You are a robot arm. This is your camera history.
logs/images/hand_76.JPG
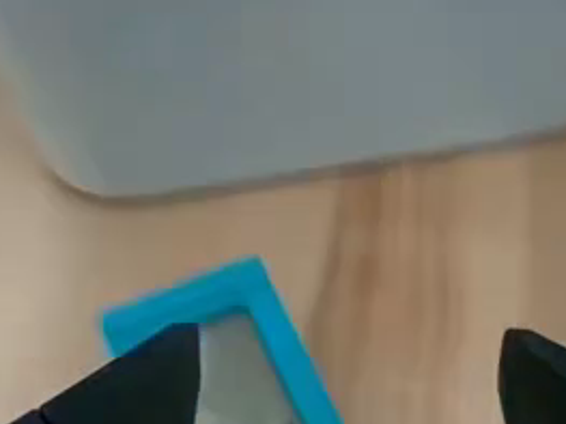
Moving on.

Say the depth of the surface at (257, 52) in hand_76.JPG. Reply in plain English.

The camera's distance to the surface at (257, 52) in hand_76.JPG comes out to 134 millimeters.

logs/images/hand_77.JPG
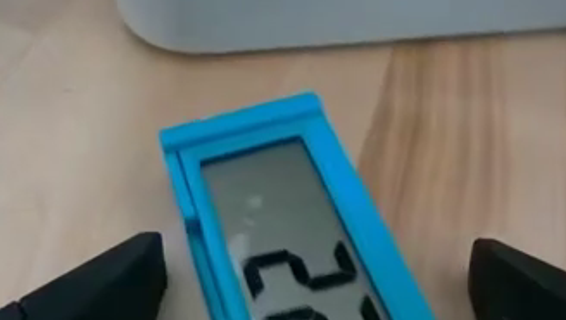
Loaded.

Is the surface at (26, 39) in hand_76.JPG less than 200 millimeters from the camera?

Yep.

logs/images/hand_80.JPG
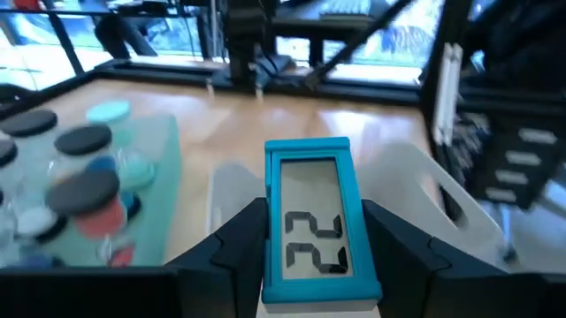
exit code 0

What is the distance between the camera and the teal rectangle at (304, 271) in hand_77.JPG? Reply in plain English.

In camera coordinates, the teal rectangle at (304, 271) in hand_77.JPG has a depth of 97 millimeters.

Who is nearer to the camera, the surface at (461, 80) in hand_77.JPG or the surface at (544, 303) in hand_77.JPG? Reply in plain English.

Between the surface at (461, 80) in hand_77.JPG and the surface at (544, 303) in hand_77.JPG, the one more in the foreground is the surface at (544, 303) in hand_77.JPG.

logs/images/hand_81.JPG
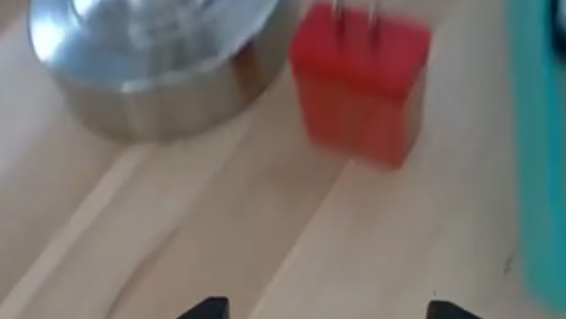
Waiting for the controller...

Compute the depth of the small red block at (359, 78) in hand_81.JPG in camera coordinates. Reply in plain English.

The camera sees the small red block at (359, 78) in hand_81.JPG at a depth of 199 millimeters.

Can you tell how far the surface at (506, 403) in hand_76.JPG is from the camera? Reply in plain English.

Looking through the camera, the surface at (506, 403) in hand_76.JPG is about 102 millimeters away.

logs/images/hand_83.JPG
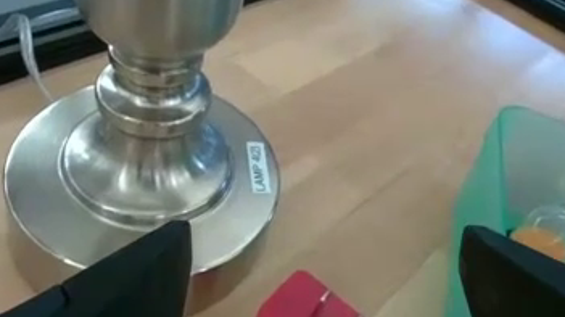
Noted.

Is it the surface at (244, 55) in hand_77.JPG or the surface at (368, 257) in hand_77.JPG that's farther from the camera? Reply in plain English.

Between the surface at (244, 55) in hand_77.JPG and the surface at (368, 257) in hand_77.JPG, the object deeper in the scene is the surface at (244, 55) in hand_77.JPG.

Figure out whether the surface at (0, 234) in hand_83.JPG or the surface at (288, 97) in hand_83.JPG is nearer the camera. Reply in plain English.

Between the surface at (288, 97) in hand_83.JPG and the surface at (0, 234) in hand_83.JPG, the one that comes first in depth is the surface at (0, 234) in hand_83.JPG.

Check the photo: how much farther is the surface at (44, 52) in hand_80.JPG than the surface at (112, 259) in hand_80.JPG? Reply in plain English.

The surface at (44, 52) in hand_80.JPG sits deeper in the scene than the surface at (112, 259) in hand_80.JPG, by 3219 millimeters.

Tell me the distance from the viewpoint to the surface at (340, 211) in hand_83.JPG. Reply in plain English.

The surface at (340, 211) in hand_83.JPG has a depth from the camera of 297 millimeters.

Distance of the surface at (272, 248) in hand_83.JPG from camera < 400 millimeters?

Yep.

